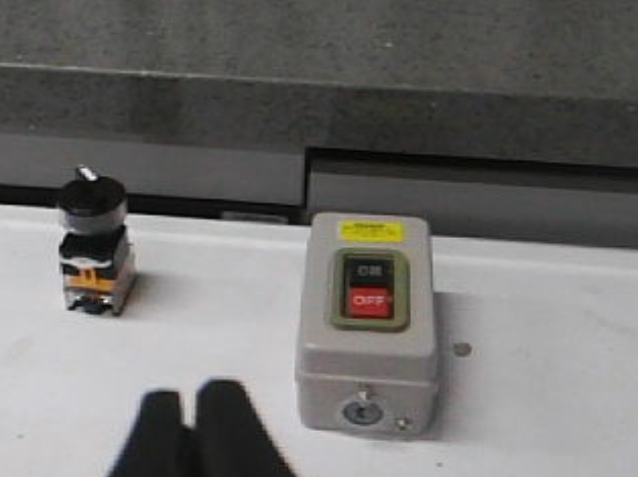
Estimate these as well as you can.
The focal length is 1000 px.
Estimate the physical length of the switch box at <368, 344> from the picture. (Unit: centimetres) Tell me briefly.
The maximum extent of the switch box at <368, 344> is roughly 10.6 cm.

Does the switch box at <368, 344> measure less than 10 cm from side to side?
yep

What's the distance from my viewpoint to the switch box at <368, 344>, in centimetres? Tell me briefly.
The switch box at <368, 344> lies at roughly 41.5 cm from the camera.

